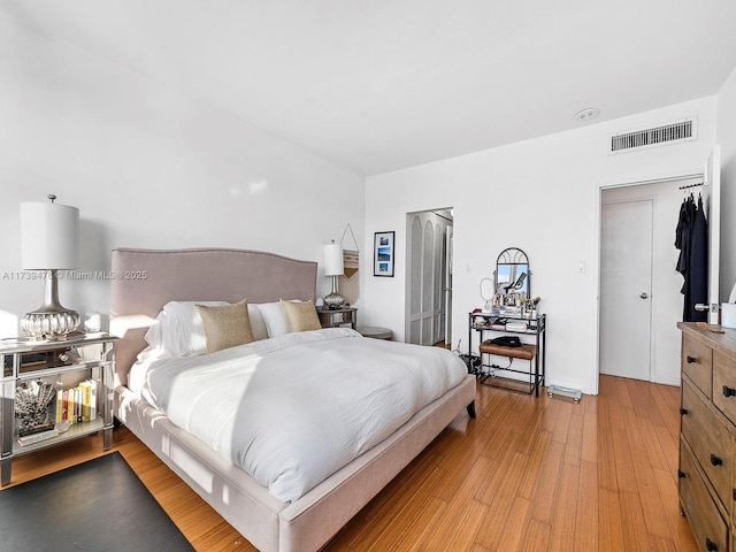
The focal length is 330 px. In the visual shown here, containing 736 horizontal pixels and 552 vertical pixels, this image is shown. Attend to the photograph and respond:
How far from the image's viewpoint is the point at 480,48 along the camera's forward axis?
225cm

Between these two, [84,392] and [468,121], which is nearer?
[84,392]

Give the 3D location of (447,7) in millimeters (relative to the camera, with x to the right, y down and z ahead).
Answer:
(463, -1554, 1896)

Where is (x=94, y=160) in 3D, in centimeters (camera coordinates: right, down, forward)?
(-204, -86, 245)

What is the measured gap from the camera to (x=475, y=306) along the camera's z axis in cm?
410

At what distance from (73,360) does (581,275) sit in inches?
173

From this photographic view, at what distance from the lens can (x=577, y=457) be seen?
2.20 metres

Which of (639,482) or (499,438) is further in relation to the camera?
(499,438)

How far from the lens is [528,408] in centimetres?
300

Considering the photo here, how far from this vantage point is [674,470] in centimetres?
203

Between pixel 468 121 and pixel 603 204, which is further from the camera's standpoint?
pixel 603 204

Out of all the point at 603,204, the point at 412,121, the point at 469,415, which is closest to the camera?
the point at 469,415

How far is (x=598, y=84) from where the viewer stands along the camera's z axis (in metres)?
2.64

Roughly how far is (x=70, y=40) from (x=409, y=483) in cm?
368

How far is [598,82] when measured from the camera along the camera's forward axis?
2.61m

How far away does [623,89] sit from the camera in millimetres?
2705

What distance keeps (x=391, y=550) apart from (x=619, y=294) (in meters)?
4.00

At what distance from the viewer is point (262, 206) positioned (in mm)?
3635

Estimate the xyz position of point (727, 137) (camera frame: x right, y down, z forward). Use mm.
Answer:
(2774, -1070, 2529)

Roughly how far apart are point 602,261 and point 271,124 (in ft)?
13.9

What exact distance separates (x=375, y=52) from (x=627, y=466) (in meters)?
3.22

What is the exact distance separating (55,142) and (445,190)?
3837mm

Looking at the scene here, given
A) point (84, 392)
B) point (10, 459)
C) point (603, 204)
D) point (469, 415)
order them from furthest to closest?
point (603, 204) > point (469, 415) > point (84, 392) > point (10, 459)
